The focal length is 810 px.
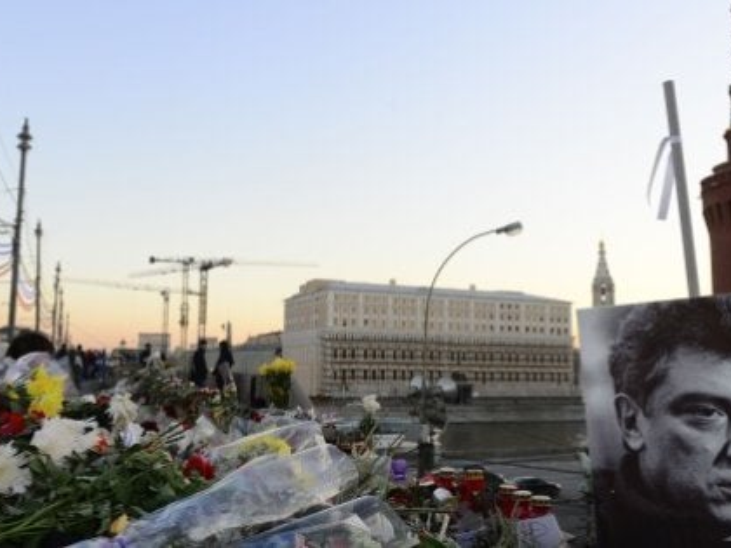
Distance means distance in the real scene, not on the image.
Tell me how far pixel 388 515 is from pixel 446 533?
2.69 feet

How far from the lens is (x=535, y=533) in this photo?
377cm

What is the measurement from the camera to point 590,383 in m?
6.65

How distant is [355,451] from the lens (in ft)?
11.1

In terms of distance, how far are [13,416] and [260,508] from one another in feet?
4.88

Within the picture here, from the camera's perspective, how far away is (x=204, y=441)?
3364mm

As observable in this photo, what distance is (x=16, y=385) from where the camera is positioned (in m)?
3.96

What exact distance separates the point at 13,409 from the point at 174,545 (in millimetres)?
1837

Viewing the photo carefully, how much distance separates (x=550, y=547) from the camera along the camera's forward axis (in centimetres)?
386

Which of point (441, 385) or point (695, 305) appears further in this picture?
point (441, 385)

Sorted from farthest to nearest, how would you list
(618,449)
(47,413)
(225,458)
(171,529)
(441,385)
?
(441,385), (618,449), (47,413), (225,458), (171,529)

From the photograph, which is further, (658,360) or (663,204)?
(663,204)

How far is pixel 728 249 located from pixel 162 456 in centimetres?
3328

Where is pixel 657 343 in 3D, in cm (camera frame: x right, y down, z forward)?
(220, 53, 628)

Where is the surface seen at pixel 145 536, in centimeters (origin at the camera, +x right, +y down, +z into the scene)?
(-54, 64, 195)

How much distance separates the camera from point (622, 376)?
21.2ft

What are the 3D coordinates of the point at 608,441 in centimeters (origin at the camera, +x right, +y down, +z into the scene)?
(191, 132, 650)

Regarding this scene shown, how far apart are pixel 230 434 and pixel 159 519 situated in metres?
2.15

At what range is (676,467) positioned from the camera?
602 centimetres

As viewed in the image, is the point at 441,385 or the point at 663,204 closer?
the point at 663,204

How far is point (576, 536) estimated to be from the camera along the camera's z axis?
6785mm

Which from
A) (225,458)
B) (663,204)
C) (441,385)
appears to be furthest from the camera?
(441,385)

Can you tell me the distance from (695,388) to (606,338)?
83cm
